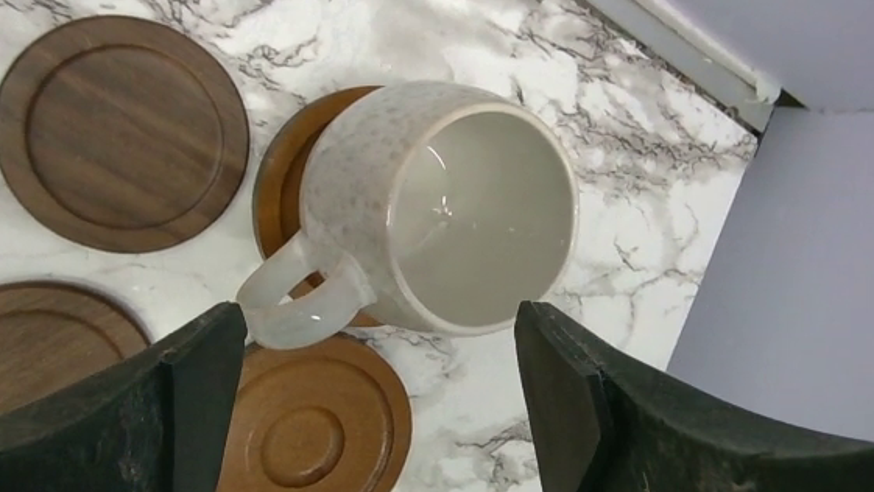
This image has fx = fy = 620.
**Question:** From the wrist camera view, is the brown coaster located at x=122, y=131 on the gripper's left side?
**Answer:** Yes

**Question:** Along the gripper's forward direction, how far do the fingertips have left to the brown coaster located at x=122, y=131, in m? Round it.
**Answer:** Around 0.10 m

